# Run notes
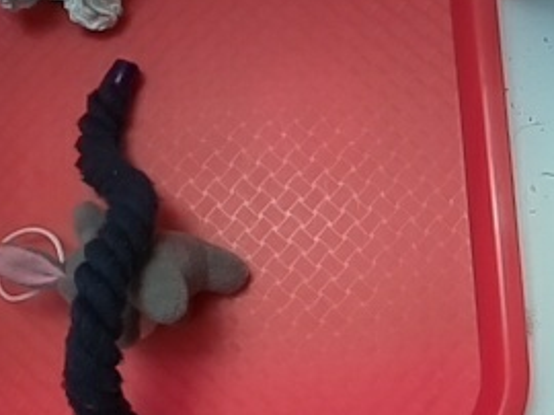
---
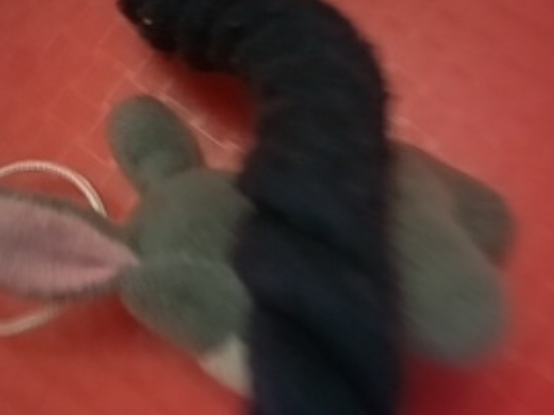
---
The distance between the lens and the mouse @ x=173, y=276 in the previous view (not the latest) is 25.4 cm.
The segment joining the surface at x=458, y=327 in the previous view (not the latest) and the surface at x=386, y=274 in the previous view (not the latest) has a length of 3.9 cm.
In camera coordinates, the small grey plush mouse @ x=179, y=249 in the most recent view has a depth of 10.5 cm.
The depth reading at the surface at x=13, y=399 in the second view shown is 14.3 cm.
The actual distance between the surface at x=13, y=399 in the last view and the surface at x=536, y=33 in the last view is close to 13.6 cm.
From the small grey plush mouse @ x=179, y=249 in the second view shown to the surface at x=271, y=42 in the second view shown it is 3.3 cm.
